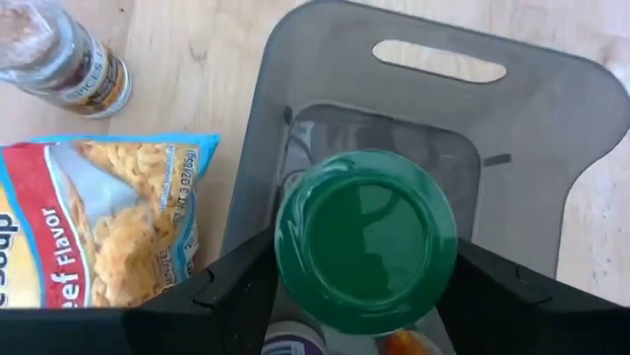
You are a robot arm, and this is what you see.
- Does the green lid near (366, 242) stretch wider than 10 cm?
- no
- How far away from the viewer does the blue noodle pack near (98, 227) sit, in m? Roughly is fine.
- about 0.13 m
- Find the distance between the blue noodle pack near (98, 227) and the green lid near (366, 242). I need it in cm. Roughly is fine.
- about 11 cm
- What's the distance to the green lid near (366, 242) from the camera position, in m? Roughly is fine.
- about 0.08 m
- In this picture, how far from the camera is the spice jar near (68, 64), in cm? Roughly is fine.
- about 14 cm
